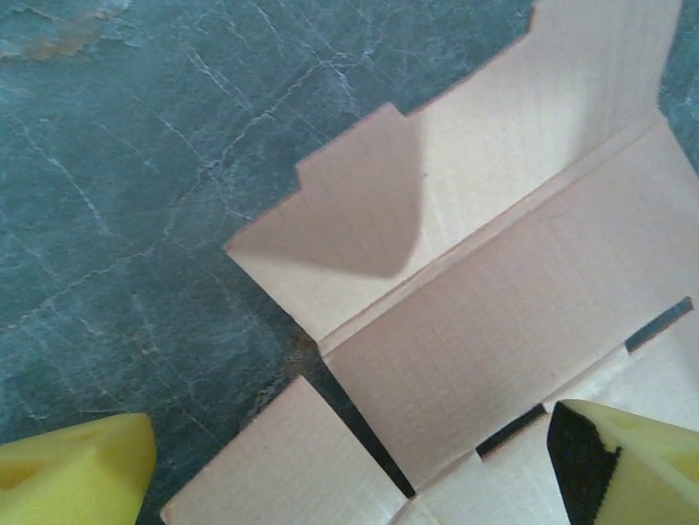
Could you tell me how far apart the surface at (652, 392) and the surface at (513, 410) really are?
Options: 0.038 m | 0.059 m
0.038 m
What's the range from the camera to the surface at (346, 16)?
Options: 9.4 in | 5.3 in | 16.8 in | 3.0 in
5.3 in
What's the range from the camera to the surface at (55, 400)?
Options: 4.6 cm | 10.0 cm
10.0 cm
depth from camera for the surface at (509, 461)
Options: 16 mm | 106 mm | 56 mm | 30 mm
106 mm
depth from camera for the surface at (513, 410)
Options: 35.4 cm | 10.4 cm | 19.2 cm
10.4 cm
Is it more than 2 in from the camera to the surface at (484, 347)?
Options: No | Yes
Yes
